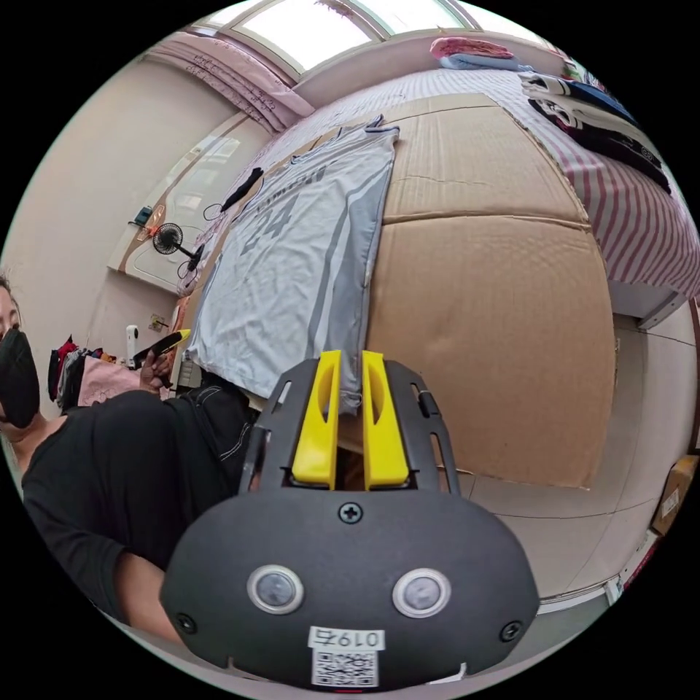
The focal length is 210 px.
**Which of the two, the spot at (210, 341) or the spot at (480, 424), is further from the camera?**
spot at (210, 341)

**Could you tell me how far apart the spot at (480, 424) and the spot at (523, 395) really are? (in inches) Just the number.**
1.7

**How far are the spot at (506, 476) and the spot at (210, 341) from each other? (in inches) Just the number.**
24.2

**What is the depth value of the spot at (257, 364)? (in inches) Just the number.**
12.3

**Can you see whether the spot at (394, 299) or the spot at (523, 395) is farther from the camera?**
spot at (394, 299)

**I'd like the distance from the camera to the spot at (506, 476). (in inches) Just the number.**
5.0

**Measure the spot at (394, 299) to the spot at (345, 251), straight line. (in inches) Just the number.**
4.3

